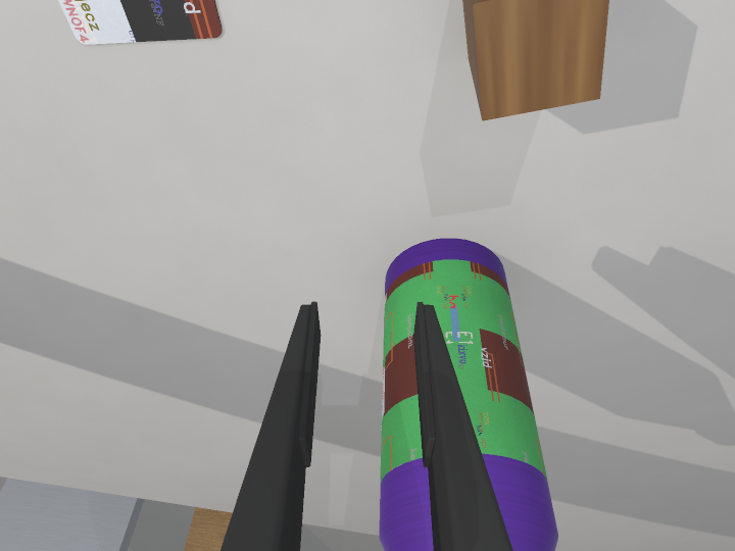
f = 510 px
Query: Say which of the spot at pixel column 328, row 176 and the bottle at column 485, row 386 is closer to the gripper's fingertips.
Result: the bottle at column 485, row 386
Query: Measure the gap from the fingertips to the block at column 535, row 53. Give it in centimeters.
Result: 8.5 cm
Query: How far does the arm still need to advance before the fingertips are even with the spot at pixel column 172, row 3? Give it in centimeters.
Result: 10.8 cm
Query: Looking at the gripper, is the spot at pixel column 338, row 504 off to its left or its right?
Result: left
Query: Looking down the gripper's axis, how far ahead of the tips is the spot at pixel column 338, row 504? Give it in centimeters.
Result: 9.9 cm
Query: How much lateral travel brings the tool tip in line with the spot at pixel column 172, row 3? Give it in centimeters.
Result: left by 6.7 cm
